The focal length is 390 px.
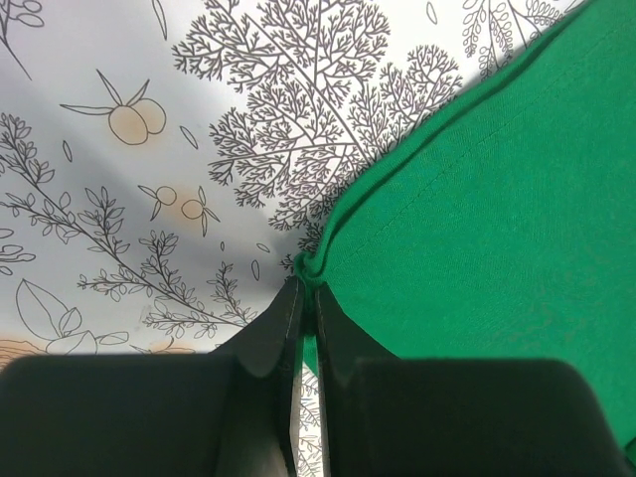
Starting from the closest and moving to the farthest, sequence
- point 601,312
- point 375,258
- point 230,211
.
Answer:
point 230,211
point 375,258
point 601,312

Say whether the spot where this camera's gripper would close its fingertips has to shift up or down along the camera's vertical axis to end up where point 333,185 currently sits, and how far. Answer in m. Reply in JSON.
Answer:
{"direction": "up", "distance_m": 0.037}

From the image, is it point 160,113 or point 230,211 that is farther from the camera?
point 230,211

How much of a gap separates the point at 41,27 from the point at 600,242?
0.24 metres

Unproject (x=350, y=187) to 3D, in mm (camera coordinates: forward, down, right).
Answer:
(135, -19, 14)

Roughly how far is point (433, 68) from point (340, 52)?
0.106ft

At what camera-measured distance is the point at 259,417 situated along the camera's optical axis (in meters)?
0.05

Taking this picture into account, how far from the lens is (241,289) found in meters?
0.14

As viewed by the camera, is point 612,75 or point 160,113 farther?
point 612,75

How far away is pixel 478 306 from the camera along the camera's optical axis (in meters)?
0.19

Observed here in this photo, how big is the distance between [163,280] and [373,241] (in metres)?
0.08

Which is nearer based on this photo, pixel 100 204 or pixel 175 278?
pixel 100 204

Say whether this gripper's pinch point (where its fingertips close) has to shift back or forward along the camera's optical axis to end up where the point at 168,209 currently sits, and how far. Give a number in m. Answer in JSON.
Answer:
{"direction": "back", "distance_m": 0.028}

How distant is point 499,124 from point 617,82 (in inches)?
1.98

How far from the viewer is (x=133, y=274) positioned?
0.424 feet

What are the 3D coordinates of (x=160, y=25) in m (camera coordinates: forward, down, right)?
(0.097, -0.054, -0.037)

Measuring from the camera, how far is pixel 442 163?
0.460 feet

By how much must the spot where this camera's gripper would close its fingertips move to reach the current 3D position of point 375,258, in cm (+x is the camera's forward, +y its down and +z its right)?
(0.5, -1.1, 2.7)

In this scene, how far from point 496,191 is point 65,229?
6.03 inches

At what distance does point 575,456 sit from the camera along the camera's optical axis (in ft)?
0.09

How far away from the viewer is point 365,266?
15.5 cm

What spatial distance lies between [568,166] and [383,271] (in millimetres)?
89

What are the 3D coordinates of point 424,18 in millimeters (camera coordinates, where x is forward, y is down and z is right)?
(114, -66, 34)

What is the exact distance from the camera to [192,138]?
0.11 metres

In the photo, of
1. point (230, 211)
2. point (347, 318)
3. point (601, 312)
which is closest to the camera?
point (347, 318)

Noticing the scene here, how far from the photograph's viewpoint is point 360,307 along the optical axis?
166 mm

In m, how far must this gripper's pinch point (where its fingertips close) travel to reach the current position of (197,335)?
0.05
